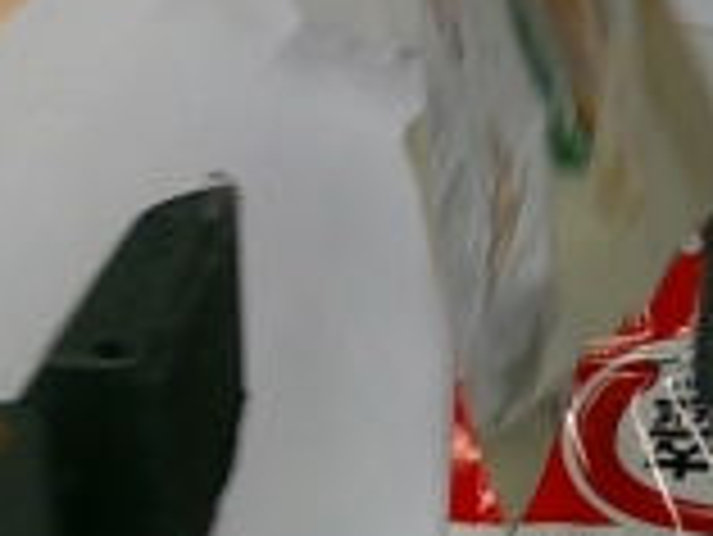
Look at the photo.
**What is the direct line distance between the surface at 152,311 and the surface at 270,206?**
Estimated: 12.6 in.

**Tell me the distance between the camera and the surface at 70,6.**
It's 19.9 in away.

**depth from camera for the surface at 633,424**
Roughly 12.1 in from the viewpoint.

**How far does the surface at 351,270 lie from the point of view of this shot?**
Close to 14.6 in.

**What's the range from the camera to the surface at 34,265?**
Close to 15.6 in.

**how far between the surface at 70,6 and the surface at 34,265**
It's about 6.9 in.

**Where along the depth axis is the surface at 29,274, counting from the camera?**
Roughly 15.4 in.

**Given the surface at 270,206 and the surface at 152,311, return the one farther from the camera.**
The surface at 270,206 is the more distant one.

